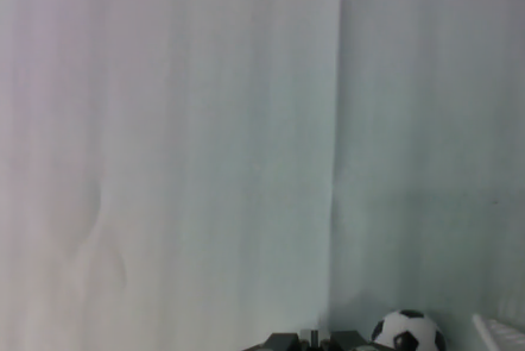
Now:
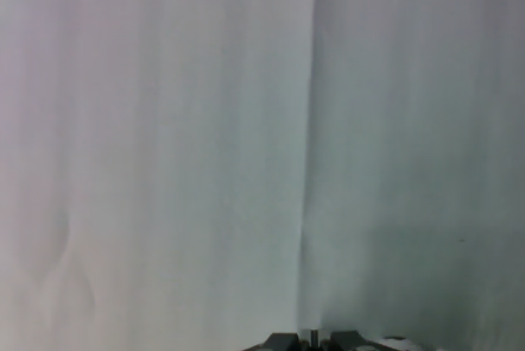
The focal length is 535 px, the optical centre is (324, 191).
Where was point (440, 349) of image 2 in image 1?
[475, 314]
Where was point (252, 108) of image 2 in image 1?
[279, 78]
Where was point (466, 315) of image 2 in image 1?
[500, 281]
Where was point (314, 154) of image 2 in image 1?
[341, 121]
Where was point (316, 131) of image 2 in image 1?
[343, 98]
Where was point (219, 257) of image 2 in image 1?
[248, 229]
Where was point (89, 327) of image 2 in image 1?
[120, 304]
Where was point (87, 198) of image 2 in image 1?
[117, 173]
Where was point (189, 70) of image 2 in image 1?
[216, 43]
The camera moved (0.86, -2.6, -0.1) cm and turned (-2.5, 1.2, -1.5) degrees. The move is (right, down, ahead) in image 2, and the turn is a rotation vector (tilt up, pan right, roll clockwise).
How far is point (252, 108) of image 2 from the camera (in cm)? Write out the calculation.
Match in image 1: (279, 78)
Lens distortion: small
With the camera's turn undone = (279, 78) rotated by (2.5, -1.2, 1.5) degrees = (270, 52)
Parallax in y = 52 - 108 = -56 px
Pixels from centre = 52 - 191 = -139 px
Depth = (focal length × move down - pixels from centre × move ahead) / parallax = (535 × (-2.6) - (-139) × (-0.1)) / (-56) = (-1391 - 13.9) / (-56) = -1404.9 / (-56) = 25.1 cm
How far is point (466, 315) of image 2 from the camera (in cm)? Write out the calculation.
Match in image 1: (500, 281)
Lens distortion: small
With the camera's turn undone = (500, 281) rotated by (2.5, -1.2, 1.5) degrees = (484, 261)
Parallax in y = 261 - 315 = -54 px
Pixels from centre = 261 - 191 = 70 px
Depth = (focal length × move down - pixels from centre × move ahead) / parallax = (535 × (-2.6) - 70 × (-0.1)) / (-54) = (-1391 - (-7)) / (-54) = -1384 / (-54) = 25.6 cm
